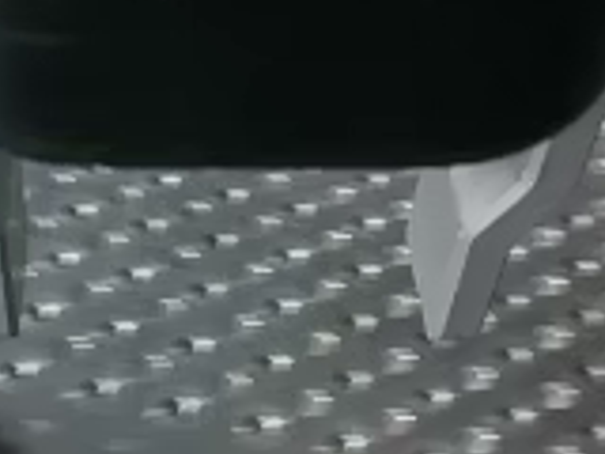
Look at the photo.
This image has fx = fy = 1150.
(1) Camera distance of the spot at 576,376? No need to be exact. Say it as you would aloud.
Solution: thirty-one centimetres
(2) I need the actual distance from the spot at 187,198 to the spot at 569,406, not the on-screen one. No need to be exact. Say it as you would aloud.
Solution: twelve centimetres
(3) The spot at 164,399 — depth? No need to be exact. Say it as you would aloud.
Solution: twenty-seven centimetres
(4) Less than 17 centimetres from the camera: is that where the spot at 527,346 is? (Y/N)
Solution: N
